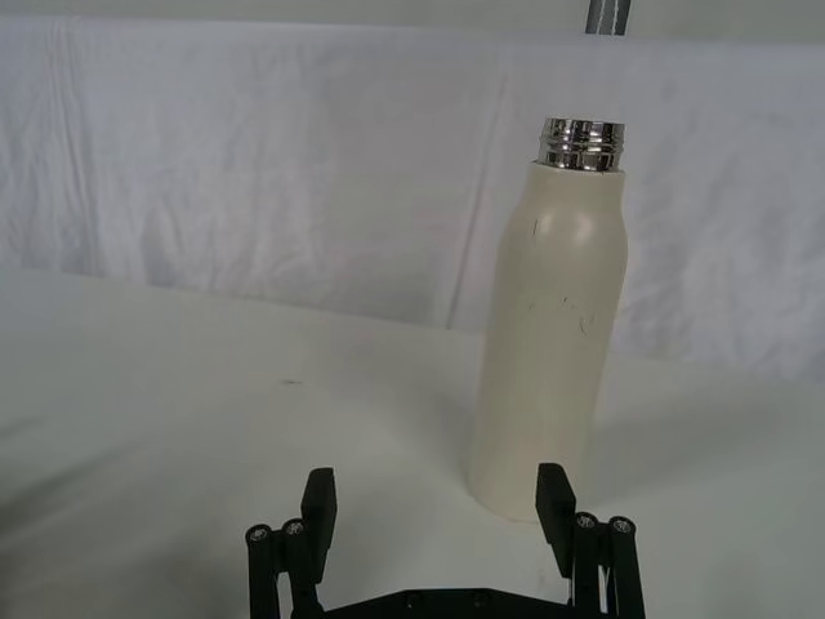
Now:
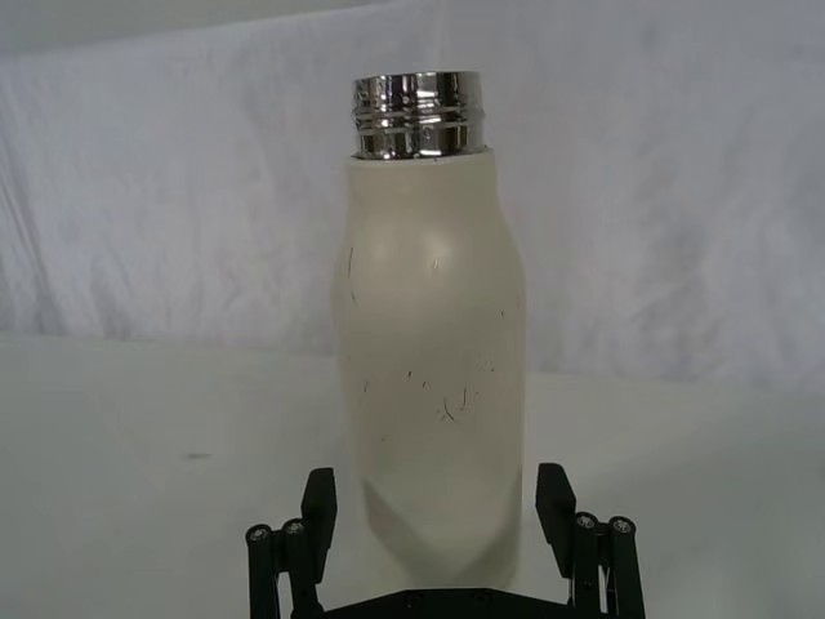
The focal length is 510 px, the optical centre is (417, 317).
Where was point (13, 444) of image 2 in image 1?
[111, 365]
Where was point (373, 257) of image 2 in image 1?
[548, 228]
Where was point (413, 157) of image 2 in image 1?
[579, 169]
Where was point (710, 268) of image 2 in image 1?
[692, 274]
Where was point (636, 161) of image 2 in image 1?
[646, 183]
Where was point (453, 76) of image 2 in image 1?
[613, 126]
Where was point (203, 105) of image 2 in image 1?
[283, 88]
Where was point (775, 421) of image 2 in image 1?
[733, 390]
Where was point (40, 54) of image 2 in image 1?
[130, 22]
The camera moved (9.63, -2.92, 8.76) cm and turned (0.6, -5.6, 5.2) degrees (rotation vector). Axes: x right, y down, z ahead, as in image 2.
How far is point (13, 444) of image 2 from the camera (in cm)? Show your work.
Match in image 1: (111, 365)
Lens distortion: small
With the camera's turn undone = (111, 365) rotated by (-0.6, 5.6, -5.2) degrees = (180, 392)
Parallax in x = 180 - 13 = 167 px
Pixels from centre = 180 - 417 = -237 px
Depth = (focal length * move right - pixels from centre * move ahead) / parallax = (510 * 9.63 - (-237) * 8.76) / 167 = (4911.3 - (-2076.12)) / 167 = 6987.42 / 167 = 41.8 cm
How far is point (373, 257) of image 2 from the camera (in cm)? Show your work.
Match in image 1: (548, 228)
Lens distortion: small
With the camera's turn undone = (548, 228) rotated by (-0.6, 5.6, -5.2) degrees = (594, 217)
Parallax in x = 594 - 373 = 221 px
Pixels from centre = 594 - 417 = 177 px
Depth = (focal length * move right - pixels from centre * move ahead) / parallax = (510 * 9.63 - 177 * 8.76) / 221 = (4911.3 - 1550.52) / 221 = 3360.78 / 221 = 15.2 cm
